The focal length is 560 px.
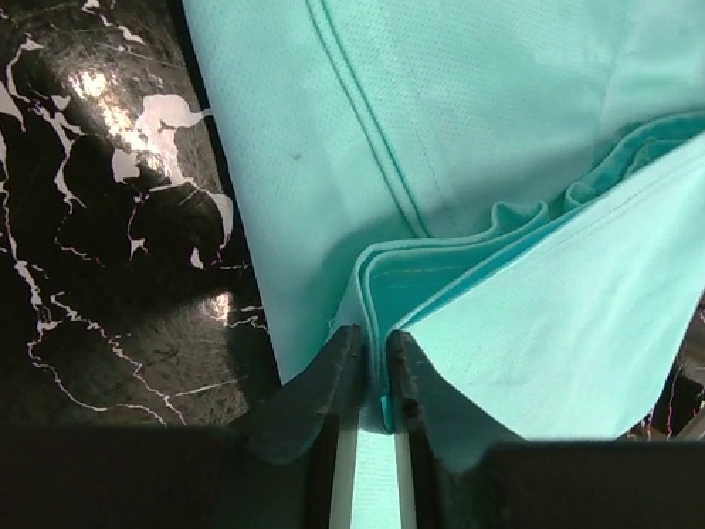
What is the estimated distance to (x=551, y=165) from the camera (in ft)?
0.664

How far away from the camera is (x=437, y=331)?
0.182 metres

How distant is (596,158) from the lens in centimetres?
21.4

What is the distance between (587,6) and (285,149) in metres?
0.123

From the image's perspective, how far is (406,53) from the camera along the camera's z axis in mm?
159

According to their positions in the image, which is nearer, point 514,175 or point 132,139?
point 132,139

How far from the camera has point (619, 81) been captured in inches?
8.19

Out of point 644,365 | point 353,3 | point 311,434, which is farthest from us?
point 644,365

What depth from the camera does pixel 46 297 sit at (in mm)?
133

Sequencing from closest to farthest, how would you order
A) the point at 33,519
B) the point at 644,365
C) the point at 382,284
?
the point at 33,519 → the point at 382,284 → the point at 644,365

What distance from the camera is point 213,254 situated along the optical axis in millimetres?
153

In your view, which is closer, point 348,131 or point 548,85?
point 348,131

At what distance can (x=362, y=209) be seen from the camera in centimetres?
16.7

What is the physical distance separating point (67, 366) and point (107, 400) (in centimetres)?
1.5

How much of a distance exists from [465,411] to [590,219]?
13.8 cm

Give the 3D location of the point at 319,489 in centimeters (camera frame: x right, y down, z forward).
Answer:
(-0.4, 2.8, 6.9)

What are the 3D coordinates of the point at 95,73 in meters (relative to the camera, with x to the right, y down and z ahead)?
(-0.056, -0.042, 0.123)

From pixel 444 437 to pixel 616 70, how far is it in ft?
0.602

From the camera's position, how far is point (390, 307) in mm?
163

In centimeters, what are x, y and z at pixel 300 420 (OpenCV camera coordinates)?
(-0.8, 2.4, 8.6)

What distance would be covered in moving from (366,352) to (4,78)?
101mm

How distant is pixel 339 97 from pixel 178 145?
0.148 feet

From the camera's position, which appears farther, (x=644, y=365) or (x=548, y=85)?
(x=644, y=365)
